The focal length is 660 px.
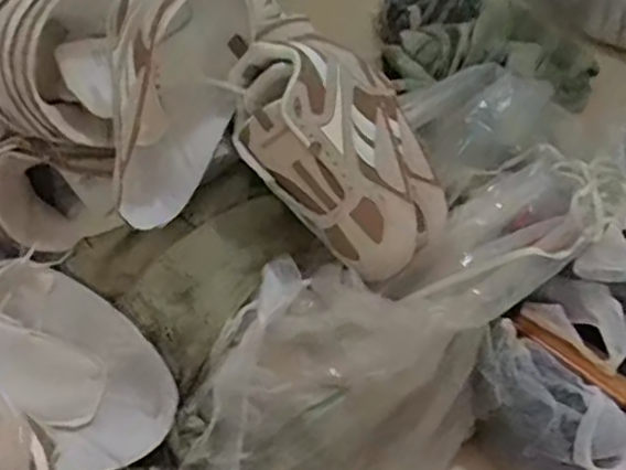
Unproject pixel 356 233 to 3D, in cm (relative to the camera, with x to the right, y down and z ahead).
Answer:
(4.5, -0.2, 67.7)

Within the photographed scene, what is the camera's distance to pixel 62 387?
2.186 ft

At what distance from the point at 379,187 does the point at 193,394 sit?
0.950ft

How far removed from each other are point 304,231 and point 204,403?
0.211 metres

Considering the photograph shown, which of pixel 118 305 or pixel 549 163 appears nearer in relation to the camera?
pixel 118 305

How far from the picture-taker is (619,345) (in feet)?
2.305

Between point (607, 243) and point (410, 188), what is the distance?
0.223 meters

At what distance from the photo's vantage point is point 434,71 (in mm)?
1064

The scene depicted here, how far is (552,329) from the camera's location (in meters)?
0.741

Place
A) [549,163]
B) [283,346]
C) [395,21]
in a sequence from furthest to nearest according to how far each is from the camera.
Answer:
[395,21] → [549,163] → [283,346]

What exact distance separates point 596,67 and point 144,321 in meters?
1.094

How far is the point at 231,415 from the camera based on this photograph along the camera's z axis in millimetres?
650

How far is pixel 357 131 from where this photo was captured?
663 millimetres

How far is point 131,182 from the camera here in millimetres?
665

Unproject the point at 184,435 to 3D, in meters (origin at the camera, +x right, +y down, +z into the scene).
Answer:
(-0.130, 0.203, 0.666)

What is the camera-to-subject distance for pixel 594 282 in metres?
0.753

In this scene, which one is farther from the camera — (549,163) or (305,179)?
(549,163)

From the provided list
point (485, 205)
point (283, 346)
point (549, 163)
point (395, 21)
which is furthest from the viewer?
point (395, 21)

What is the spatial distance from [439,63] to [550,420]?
1.945 feet

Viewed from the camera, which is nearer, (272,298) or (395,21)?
(272,298)

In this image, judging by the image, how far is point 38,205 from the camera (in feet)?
2.537

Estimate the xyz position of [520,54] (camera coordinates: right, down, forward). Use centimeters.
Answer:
(33.6, -29.1, 106.1)

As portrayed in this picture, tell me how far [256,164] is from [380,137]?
0.131 metres
